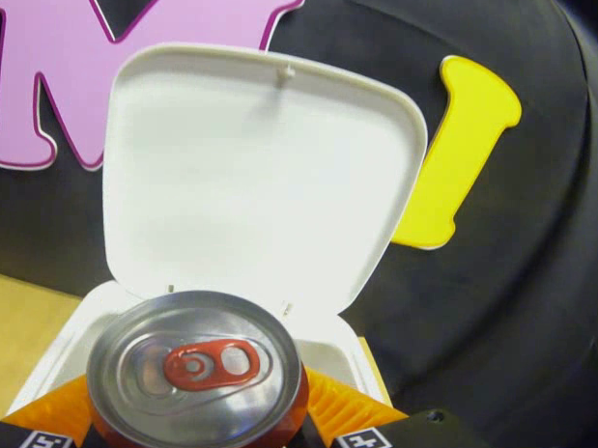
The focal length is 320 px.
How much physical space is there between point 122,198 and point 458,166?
39.6cm

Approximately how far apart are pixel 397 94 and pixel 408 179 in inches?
2.51

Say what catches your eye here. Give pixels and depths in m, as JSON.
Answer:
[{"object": "open bin", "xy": [340, 349], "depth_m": 0.221}, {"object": "pop can", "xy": [195, 378], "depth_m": 0.072}]

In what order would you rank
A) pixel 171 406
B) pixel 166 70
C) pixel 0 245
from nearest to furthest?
pixel 171 406, pixel 166 70, pixel 0 245

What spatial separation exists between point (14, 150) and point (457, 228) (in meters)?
0.620

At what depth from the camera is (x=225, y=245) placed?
20.0cm

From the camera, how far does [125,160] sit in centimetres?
15.6

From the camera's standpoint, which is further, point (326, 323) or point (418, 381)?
point (418, 381)

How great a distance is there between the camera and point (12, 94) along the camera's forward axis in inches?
7.88

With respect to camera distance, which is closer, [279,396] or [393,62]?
[279,396]

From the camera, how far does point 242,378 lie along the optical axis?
0.076 meters

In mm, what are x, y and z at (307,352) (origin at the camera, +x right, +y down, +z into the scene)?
(14, 120, 240)

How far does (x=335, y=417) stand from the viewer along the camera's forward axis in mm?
88

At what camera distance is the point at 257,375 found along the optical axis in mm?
79

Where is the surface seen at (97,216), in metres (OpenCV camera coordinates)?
(-0.249, -0.012, 0.329)

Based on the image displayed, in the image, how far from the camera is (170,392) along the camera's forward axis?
69 mm

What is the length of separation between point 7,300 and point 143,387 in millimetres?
593

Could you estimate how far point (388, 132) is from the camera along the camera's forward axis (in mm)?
183
